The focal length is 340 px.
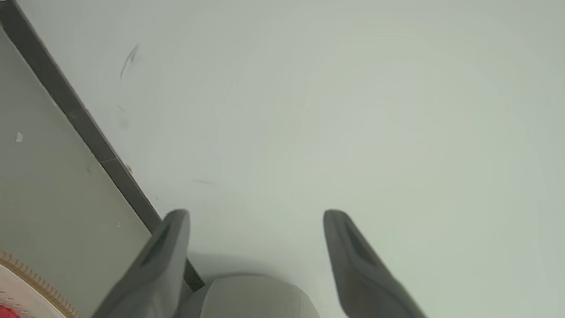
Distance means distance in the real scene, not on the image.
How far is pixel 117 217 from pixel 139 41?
0.359 meters

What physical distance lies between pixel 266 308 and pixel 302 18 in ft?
1.776

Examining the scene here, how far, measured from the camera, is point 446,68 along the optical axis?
51.9 centimetres

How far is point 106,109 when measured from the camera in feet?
1.958

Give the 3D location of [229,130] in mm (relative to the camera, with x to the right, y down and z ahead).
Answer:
(-94, -50, 604)

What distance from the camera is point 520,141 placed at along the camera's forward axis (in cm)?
57.4

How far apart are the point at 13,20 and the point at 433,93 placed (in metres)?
0.668

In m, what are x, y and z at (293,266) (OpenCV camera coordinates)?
(0.027, 0.253, 0.798)

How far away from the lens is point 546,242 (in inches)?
26.89

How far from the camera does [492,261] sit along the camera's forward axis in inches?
28.67

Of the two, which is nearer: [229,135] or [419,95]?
[419,95]

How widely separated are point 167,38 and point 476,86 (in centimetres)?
47.6

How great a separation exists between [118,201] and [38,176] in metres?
0.186

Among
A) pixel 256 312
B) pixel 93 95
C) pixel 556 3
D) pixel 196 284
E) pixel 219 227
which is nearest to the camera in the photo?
pixel 556 3

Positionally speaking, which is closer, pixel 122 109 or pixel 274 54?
pixel 274 54

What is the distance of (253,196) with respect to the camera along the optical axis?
0.689m

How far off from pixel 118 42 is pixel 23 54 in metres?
0.172

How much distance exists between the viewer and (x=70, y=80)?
567 mm

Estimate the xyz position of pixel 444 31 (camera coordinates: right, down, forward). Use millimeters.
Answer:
(226, -178, 491)

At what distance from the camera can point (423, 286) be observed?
2.608 feet

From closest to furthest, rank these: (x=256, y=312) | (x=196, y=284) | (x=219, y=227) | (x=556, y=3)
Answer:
1. (x=556, y=3)
2. (x=256, y=312)
3. (x=219, y=227)
4. (x=196, y=284)

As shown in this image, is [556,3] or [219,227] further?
[219,227]

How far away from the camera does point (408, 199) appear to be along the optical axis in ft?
2.163
